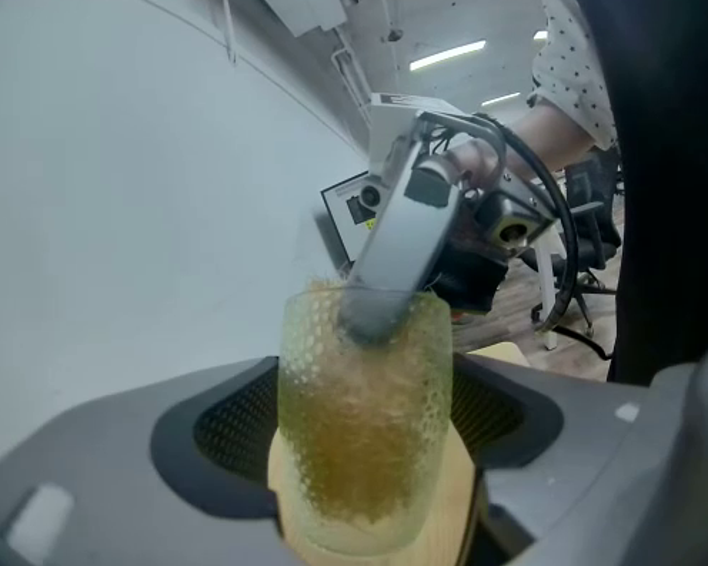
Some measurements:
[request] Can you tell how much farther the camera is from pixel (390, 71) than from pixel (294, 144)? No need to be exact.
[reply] Around 110 centimeters
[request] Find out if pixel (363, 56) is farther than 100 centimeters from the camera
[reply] Yes
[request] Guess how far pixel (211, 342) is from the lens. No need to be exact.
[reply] Around 48 centimeters
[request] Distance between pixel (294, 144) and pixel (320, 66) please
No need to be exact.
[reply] Around 222 centimeters
